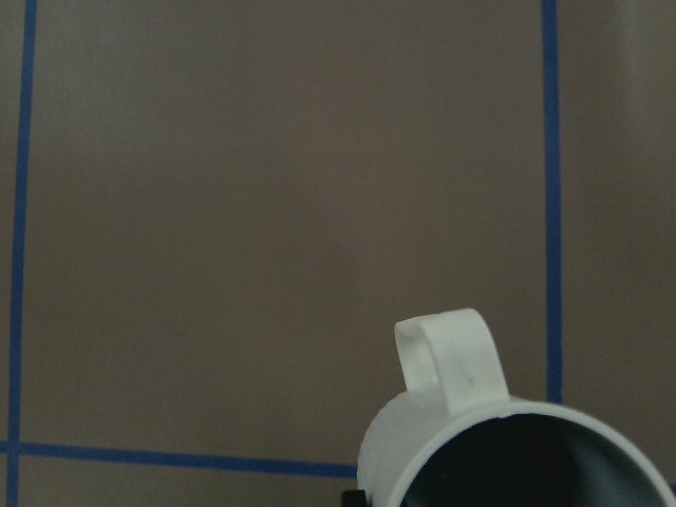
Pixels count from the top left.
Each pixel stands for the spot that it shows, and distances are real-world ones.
Operator: The spot at pixel (x=473, y=189) from the spot at pixel (x=284, y=428), distance? Answer in a sentence.
Robot: The distance from the spot at pixel (x=473, y=189) to the spot at pixel (x=284, y=428) is 0.218m.
Operator: Is the spot at pixel (x=473, y=189) in excess of 0.2m from the lens? (Y/N)
Robot: Y
Operator: Checking: how far is the spot at pixel (x=239, y=112) from the spot at pixel (x=636, y=118)? Answer in a sentence.
Robot: As the crow flies, the spot at pixel (x=239, y=112) to the spot at pixel (x=636, y=118) is 0.281m.
Operator: Please report the distance between the lens and the spot at pixel (x=504, y=242). Answer in a sentence.
Robot: The spot at pixel (x=504, y=242) lies at roughly 0.343m from the camera.
Operator: Check whether the distance from the camera to the spot at pixel (x=608, y=333) exceeds 0.1m. (Y/N)
Robot: Y
Operator: What's the range from the camera to the spot at pixel (x=636, y=118)? Answer in a sentence.
Robot: The spot at pixel (x=636, y=118) lies at roughly 0.336m from the camera.
Operator: Need depth of the spot at pixel (x=239, y=112) from the camera. Answer in a sentence.
Robot: The distance from the camera to the spot at pixel (x=239, y=112) comes out to 0.368m.
